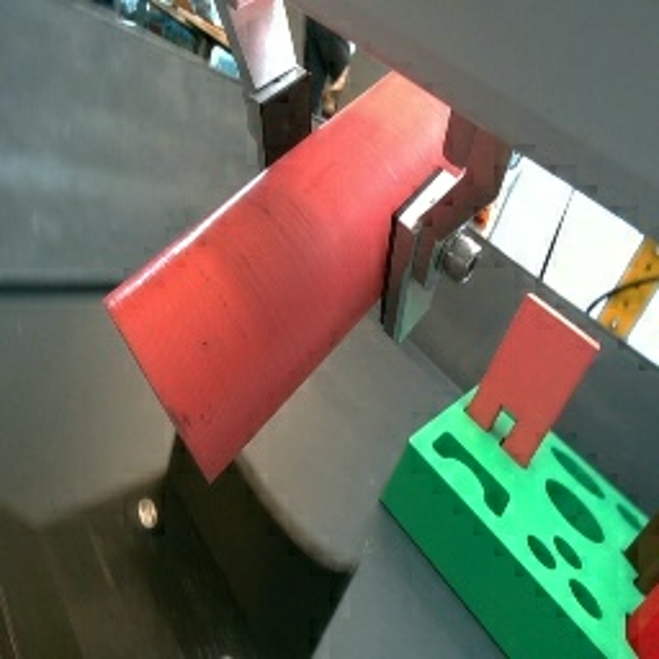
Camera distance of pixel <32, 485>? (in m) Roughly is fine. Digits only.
0.21

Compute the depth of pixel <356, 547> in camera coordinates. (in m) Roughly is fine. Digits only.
0.28

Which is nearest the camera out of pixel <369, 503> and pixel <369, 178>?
pixel <369, 178>

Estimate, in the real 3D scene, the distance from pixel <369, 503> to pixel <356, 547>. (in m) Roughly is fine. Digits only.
0.04

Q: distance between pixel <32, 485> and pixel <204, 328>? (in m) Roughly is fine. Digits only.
0.18

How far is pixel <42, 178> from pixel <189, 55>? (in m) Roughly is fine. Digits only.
0.21

